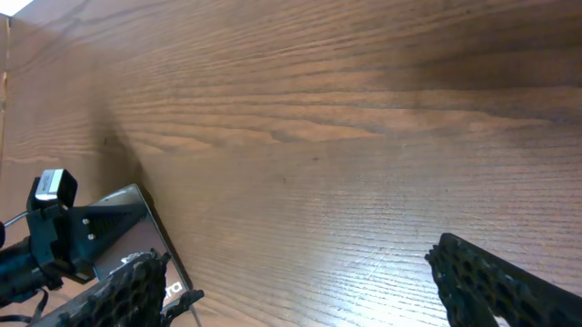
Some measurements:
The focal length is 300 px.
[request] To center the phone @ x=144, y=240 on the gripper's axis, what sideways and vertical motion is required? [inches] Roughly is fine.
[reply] It's 7 inches to the left and 6 inches down in the gripper's frame.
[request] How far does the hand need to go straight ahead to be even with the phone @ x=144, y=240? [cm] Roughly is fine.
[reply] The phone @ x=144, y=240 is 21 centimeters ahead.
